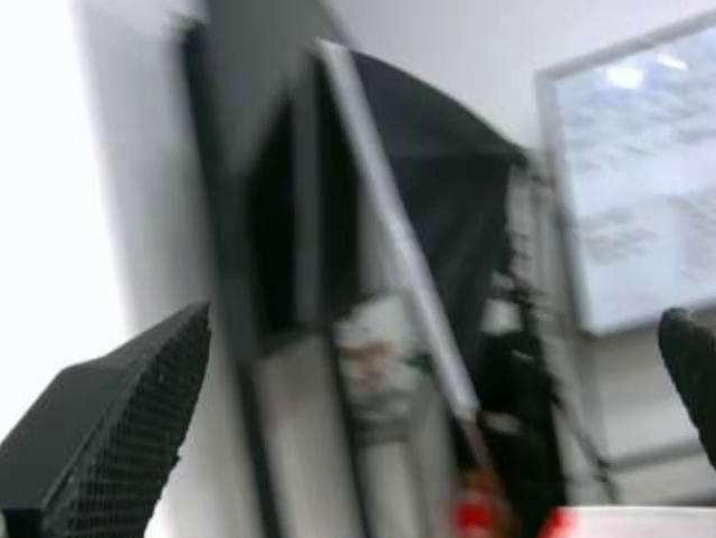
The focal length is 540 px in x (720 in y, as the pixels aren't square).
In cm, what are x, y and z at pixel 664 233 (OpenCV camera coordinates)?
(134.2, -11.7, 231.1)

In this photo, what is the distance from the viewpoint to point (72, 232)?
0.787 metres

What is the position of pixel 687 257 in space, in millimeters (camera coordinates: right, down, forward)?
(1450, -37, 2310)

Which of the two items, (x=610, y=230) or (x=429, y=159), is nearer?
(x=429, y=159)

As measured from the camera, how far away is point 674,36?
7.344 feet

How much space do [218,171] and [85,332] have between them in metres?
0.247

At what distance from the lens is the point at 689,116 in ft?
7.398

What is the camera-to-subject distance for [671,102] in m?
2.256

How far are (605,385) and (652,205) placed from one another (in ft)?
2.049

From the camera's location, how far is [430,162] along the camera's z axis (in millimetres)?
1291

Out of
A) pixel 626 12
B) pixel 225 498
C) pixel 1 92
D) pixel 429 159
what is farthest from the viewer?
pixel 626 12

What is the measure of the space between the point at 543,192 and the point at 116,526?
2.453 m

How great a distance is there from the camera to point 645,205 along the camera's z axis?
7.569ft

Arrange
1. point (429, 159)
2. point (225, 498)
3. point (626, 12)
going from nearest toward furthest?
point (225, 498)
point (429, 159)
point (626, 12)

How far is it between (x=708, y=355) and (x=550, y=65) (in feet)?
8.089

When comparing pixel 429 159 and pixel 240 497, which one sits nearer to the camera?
pixel 240 497

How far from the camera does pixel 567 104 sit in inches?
90.64

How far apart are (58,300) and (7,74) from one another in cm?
22.7

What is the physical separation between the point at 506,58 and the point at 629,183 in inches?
26.40

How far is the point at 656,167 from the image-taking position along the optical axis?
2.288 metres

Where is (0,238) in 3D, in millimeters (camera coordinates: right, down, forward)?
(-447, -28, 707)

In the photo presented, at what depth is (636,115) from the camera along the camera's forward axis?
2274mm
